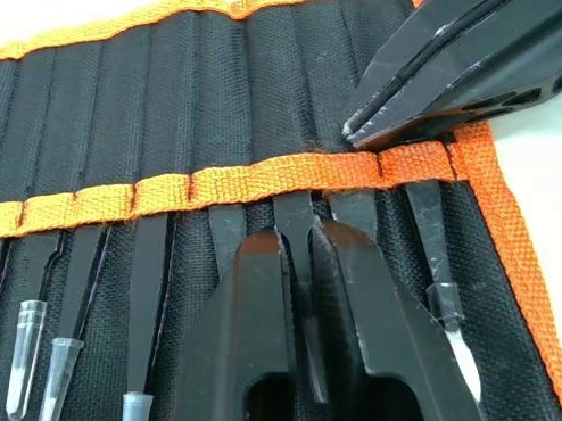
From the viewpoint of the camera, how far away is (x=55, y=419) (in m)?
0.09

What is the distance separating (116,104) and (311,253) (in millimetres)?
72

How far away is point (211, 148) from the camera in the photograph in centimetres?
11.4

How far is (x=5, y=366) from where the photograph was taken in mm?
100

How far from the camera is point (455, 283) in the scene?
0.10m

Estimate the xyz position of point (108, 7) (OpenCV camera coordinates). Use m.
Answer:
(-0.057, -0.068, 0.142)

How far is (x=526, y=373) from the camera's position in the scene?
0.290 feet

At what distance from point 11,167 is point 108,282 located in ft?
0.16

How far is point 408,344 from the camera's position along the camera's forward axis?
0.206 feet

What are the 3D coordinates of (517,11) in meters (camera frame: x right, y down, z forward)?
(0.048, -0.040, 0.091)

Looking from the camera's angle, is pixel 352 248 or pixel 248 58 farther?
pixel 248 58

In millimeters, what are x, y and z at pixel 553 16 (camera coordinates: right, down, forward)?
(53, -38, 88)

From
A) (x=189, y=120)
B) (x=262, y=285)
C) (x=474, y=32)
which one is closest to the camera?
(x=262, y=285)

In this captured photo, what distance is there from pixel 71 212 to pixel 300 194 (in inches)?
2.28

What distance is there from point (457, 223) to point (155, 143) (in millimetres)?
77

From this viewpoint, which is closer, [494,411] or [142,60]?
[494,411]

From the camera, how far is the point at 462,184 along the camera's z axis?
0.350 feet

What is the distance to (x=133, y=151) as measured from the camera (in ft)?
0.38

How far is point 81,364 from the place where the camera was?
96 mm

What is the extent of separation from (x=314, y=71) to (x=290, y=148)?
0.03m

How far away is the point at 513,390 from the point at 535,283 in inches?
0.87

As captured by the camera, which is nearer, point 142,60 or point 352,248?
point 352,248

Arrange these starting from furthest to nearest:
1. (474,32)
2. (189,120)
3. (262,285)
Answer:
(189,120) → (474,32) → (262,285)
